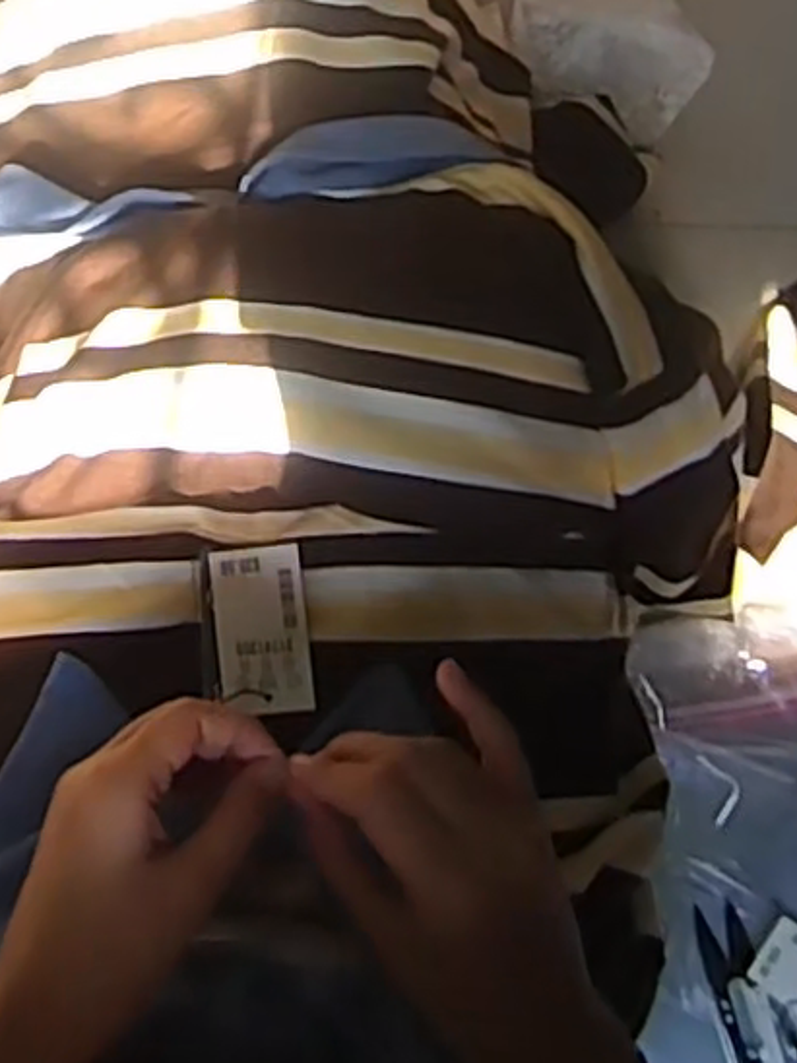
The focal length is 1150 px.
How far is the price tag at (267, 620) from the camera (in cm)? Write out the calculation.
Endpoints: (250, 548), (269, 715)
Real size: about 6.6 cm
Size in pixels = sqrt((269 - 250)^2 + (715 - 548)^2) = 168 px
Distance = focal length * real size / size in pixels = 1150 * 6.6 / 168 = 45.2 cm
